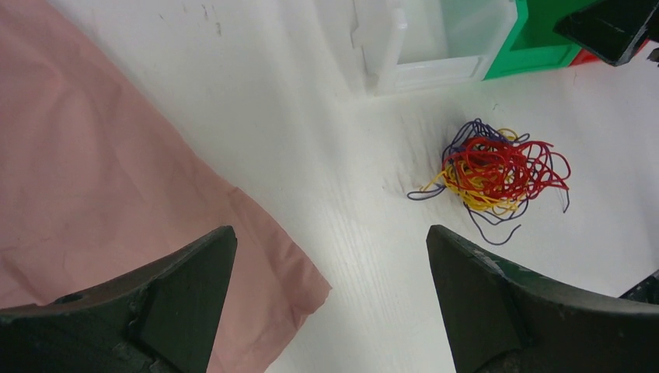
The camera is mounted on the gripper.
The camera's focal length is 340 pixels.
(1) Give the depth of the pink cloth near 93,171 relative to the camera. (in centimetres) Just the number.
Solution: 23.4
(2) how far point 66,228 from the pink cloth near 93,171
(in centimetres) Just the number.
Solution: 4.5
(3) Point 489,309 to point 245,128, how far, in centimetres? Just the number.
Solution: 24.4
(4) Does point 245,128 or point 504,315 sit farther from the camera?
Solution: point 245,128
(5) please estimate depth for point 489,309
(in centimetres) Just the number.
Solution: 8.9
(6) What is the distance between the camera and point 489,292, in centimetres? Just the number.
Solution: 8.9
